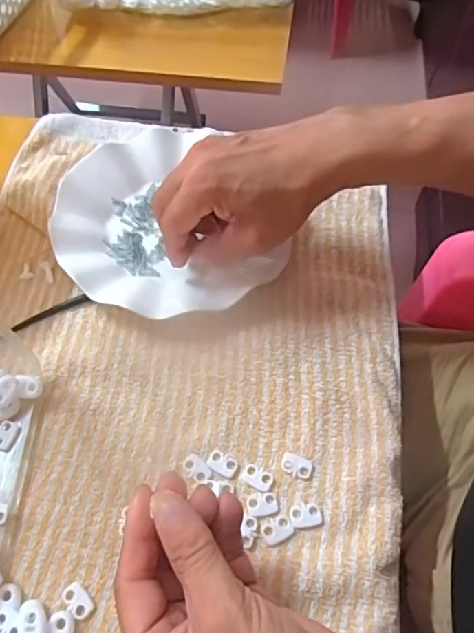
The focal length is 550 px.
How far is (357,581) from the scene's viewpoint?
31.0 centimetres

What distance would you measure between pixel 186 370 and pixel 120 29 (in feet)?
1.403

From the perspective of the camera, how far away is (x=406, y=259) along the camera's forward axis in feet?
1.878

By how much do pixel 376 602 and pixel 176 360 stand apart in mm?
189

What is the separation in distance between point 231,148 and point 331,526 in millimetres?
236

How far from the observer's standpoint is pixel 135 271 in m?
0.413

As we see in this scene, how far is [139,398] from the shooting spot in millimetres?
365

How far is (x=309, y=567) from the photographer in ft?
1.026

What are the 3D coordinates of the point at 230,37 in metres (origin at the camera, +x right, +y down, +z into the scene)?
(-0.011, -0.302, 0.596)

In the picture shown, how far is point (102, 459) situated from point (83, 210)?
20.2 centimetres

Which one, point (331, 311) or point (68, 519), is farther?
point (331, 311)

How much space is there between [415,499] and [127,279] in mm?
271

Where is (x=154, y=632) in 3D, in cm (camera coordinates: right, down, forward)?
(-3.8, 13.8, 23.7)

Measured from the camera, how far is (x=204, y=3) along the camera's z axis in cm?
58.8

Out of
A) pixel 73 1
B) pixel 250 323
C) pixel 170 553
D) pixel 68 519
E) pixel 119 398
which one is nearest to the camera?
pixel 170 553

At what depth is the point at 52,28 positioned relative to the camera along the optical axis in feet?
2.056

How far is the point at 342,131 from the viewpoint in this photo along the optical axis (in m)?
0.345

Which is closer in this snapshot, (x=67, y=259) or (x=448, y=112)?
(x=448, y=112)

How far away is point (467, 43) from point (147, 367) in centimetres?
118.9

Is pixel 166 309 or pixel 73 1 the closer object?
pixel 166 309

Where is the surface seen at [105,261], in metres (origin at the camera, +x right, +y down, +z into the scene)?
(-0.104, -0.043, 0.412)

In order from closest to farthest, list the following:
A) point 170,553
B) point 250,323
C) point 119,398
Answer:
point 170,553, point 119,398, point 250,323

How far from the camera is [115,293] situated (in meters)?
0.389
